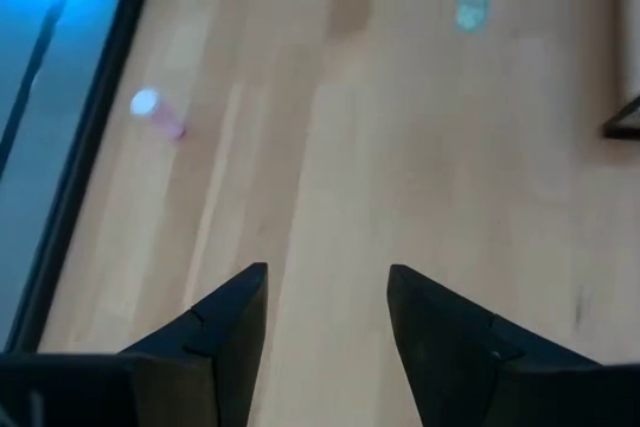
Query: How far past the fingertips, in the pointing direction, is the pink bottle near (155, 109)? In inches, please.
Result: In the gripper's forward direction, the gap from the tips to the pink bottle near (155, 109) measures 11.1 in.
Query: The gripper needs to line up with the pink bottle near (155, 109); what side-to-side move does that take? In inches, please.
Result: To line the gripper up with the pink bottle near (155, 109), it needs to move 5.7 in left.
